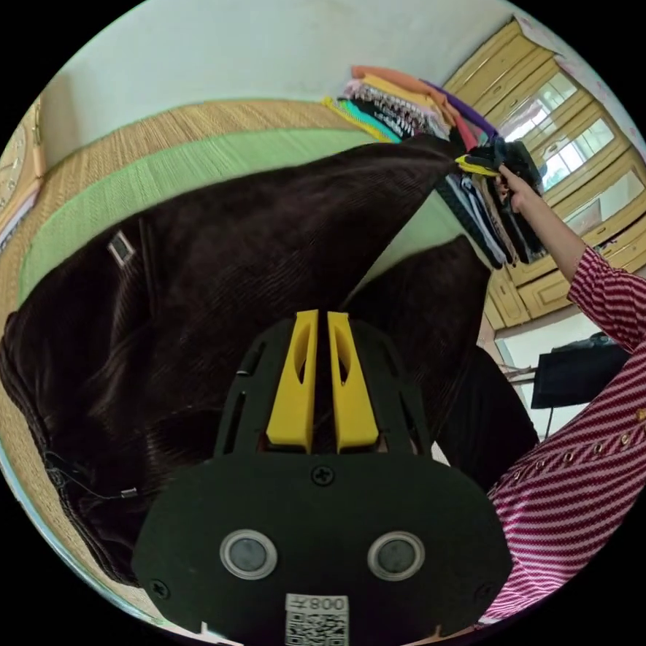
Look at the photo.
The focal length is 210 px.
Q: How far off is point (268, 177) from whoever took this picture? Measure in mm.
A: 281
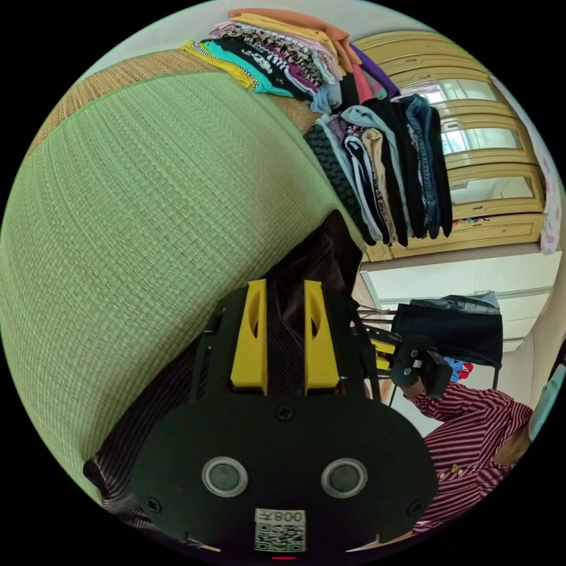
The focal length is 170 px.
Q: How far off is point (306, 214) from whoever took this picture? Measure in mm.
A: 304
